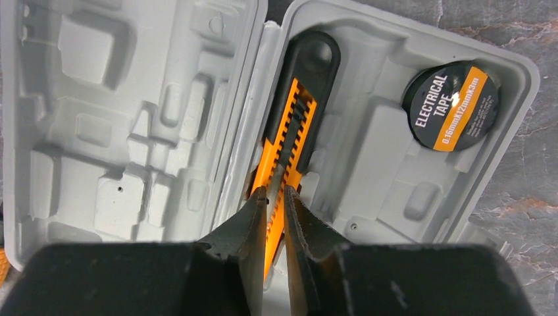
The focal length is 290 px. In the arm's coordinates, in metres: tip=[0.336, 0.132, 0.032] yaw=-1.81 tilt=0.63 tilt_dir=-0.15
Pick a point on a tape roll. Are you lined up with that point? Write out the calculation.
Tape roll: at (453, 106)
Spot straight below the gripper: (278, 177)
Gap right in the image ≈ 0.088 m
Gap up in the image ≈ 0.044 m
Image right, in the arm's axes = (cos(yaw), sin(yaw)) = (cos(-1.81), sin(-1.81)) = (-0.237, -0.972)
Image up, in the arm's axes = (-sin(yaw), cos(yaw)) = (0.972, -0.237)
Move = gap right × image right + gap up × image up = 0.088 × (-0.237, -0.972) + 0.044 × (0.972, -0.237) = (0.022, -0.096) m
Goal = tip + move = (0.336, 0.132) + (0.022, -0.096) = (0.358, 0.036) m
Distance to move = √(0.022² + (-0.096)²) = 0.098 m
Lined up (within 0.02 m)? 0.098 ≥ 0.02, so no
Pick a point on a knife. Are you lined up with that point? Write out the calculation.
Knife: at (293, 126)
Spot straight below the gripper: (278, 177)
Gap right in the image ≈ 0.009 m
Gap up in the image ≈ 0.033 m
Image right, in the arm's axes = (cos(yaw), sin(yaw)) = (cos(-1.81), sin(-1.81)) = (-0.237, -0.972)
Image up, in the arm's axes = (-sin(yaw), cos(yaw)) = (0.972, -0.237)
Move = gap right × image right + gap up × image up = 0.009 × (-0.237, -0.972) + 0.033 × (0.972, -0.237) = (0.030, -0.017) m
Goal = tip + move = (0.336, 0.132) + (0.030, -0.017) = (0.366, 0.115) m
Distance to move = √(0.030² + (-0.017)²) = 0.034 m
Lined up (within 0.02 m)? 0.034 ≥ 0.02, so no
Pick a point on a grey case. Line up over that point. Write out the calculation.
Grey case: at (106, 112)
Spot straight below the gripper: (278, 177)
Gap right in the image ≈ -0.099 m
Gap up in the image ≈ 0.039 m
Image right, in the arm's axes = (cos(yaw), sin(yaw)) = (cos(-1.81), sin(-1.81)) = (-0.237, -0.972)
Image up, in the arm's axes = (-sin(yaw), cos(yaw)) = (0.972, -0.237)
Move = gap right × image right + gap up × image up = -0.099 × (-0.237, -0.972) + 0.039 × (0.972, -0.237) = (0.061, 0.087) m
Goal = tip + move = (0.336, 0.132) + (0.061, 0.087) = (0.397, 0.219) m
Distance to move = √(0.061² + 0.087²) = 0.106 m
Lined up to begin with (within 0.02 m)? 0.106 ≥ 0.02, so no
